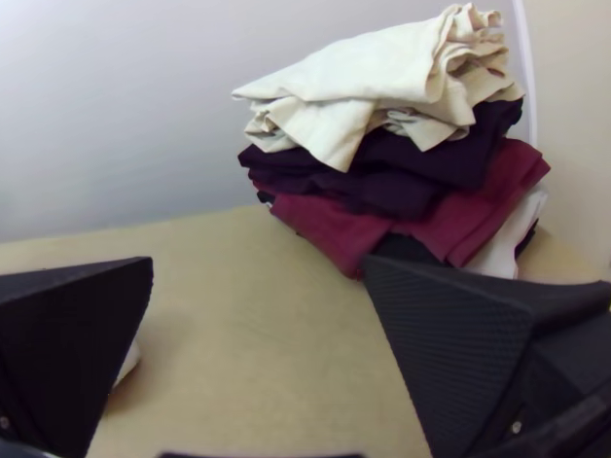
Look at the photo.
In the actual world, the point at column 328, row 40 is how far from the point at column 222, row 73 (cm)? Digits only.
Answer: 20.1
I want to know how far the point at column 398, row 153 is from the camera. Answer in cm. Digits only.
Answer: 25.6
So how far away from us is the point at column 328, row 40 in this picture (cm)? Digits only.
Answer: 52.2
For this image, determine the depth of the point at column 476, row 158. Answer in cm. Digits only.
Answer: 21.9
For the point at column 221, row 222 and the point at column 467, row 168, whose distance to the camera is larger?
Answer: point at column 221, row 222
